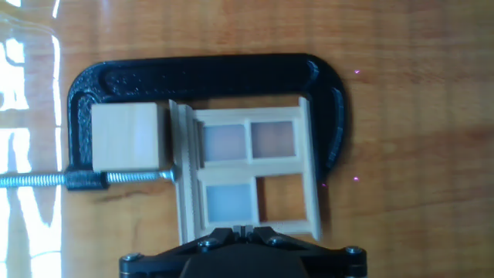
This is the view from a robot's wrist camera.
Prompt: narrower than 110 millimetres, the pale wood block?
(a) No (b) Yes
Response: (b) Yes

